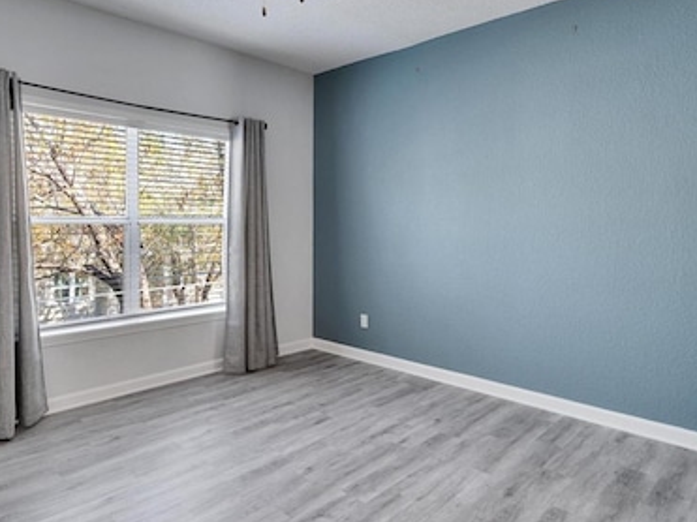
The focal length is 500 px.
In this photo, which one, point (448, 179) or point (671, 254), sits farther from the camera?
point (448, 179)

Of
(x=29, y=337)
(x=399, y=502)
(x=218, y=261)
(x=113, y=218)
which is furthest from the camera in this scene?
(x=218, y=261)

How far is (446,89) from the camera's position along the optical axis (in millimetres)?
4027

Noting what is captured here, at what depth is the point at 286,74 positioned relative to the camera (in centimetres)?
471

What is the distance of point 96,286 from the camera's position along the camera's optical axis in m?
3.54

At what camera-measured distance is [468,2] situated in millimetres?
3393

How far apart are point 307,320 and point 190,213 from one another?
170cm

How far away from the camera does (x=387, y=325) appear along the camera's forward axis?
455 centimetres

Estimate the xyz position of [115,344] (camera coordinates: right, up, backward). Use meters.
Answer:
(-1.72, -0.61, -3.59)

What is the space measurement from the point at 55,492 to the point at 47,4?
296 centimetres

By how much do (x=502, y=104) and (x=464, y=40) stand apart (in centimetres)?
63

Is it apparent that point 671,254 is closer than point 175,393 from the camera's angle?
Yes

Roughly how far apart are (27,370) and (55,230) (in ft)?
3.05

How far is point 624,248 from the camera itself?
3294mm

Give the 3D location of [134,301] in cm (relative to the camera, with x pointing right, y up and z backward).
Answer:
(-166, -30, -375)

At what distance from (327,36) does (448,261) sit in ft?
6.76

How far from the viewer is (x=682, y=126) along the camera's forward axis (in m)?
3.03

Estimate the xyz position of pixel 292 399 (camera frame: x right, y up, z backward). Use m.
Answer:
(-0.43, -0.99, -3.69)

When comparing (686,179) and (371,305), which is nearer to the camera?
(686,179)

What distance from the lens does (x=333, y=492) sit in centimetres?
248

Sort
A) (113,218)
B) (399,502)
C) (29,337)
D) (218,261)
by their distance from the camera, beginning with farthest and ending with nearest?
(218,261), (113,218), (29,337), (399,502)

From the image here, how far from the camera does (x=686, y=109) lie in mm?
3007

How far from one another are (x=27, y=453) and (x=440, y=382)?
290 cm
